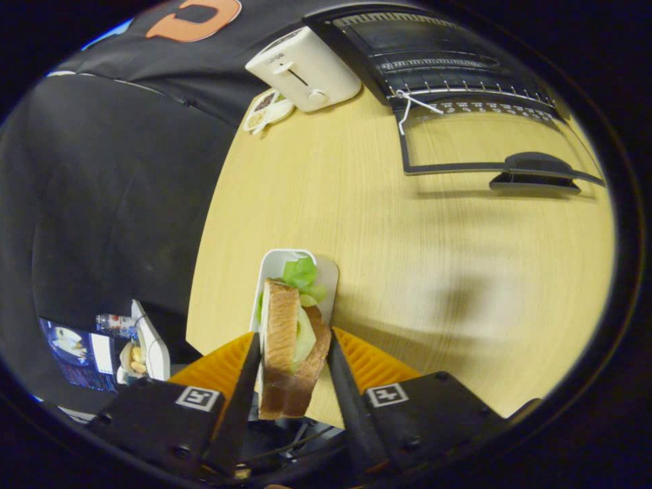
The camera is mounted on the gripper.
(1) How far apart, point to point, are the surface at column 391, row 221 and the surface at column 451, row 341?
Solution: 5.9 inches
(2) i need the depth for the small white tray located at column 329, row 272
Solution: 9.0 inches
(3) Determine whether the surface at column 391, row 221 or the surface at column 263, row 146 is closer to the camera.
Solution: the surface at column 391, row 221
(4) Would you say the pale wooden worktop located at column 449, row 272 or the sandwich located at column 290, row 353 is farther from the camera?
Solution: the pale wooden worktop
